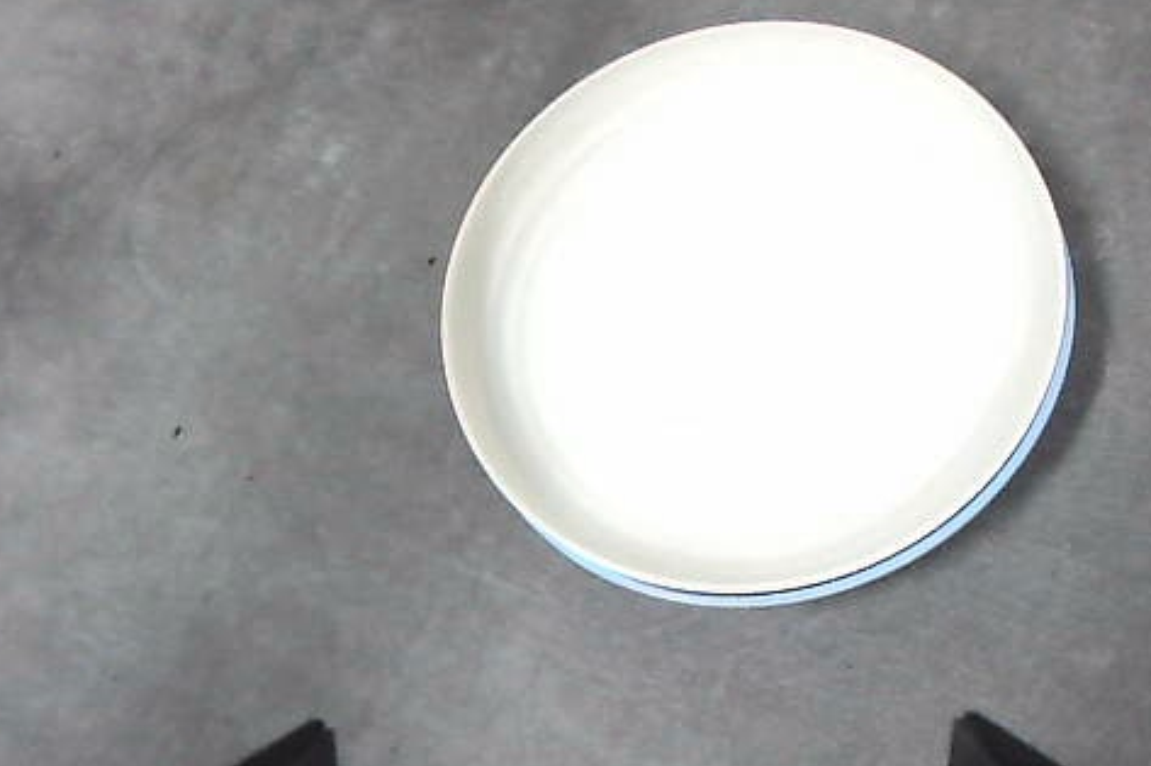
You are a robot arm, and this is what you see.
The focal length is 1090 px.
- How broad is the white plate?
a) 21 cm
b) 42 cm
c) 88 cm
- a
